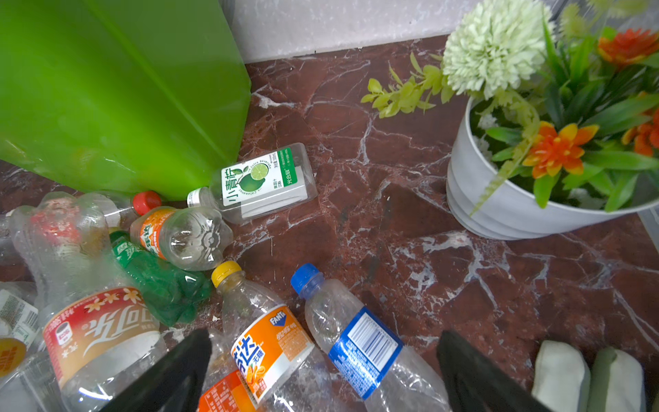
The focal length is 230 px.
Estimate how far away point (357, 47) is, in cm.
42.3
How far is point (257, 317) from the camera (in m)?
0.207
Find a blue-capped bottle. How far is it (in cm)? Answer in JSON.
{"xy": [396, 384], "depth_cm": 17.2}
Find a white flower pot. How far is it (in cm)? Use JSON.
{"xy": [511, 218], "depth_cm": 17.5}
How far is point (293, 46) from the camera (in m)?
0.440
